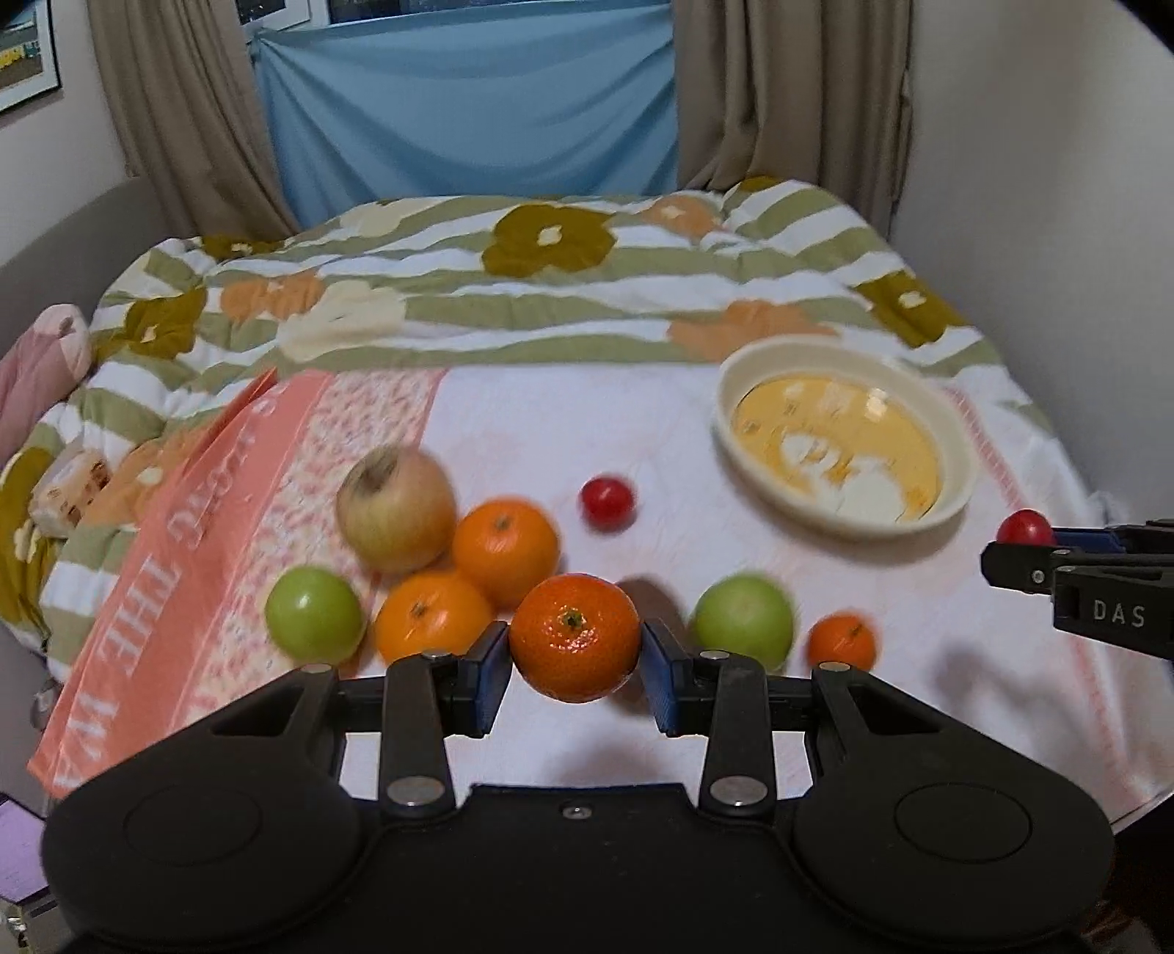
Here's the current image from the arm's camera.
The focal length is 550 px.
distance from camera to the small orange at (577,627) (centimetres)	13.8
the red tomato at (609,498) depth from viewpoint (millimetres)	324
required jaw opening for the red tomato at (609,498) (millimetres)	32
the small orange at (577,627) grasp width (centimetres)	3.5
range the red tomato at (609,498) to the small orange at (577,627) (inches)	7.5
